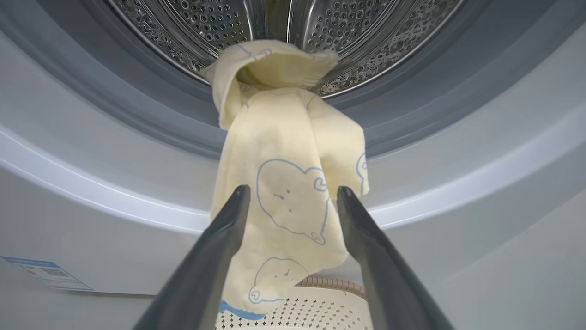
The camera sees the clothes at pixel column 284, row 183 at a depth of 0.161 meters.
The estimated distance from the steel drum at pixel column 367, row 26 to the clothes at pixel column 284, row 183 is 0.409 meters.
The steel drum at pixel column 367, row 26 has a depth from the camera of 0.420 meters.
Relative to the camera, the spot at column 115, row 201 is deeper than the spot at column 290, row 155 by 0.033 meters.
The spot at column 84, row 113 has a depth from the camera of 0.137 meters.
